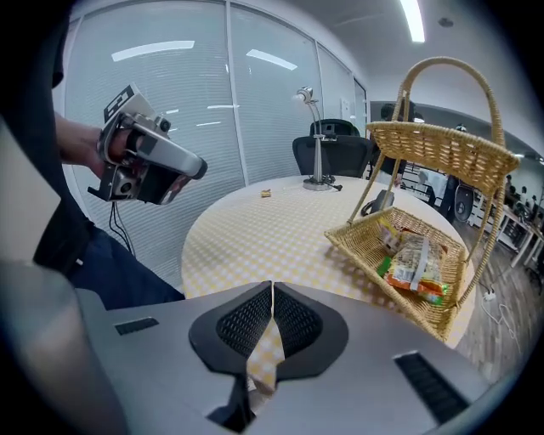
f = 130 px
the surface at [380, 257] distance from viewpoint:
18.5 centimetres
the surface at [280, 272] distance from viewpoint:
21.9 centimetres
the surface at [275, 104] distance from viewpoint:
86.1 centimetres
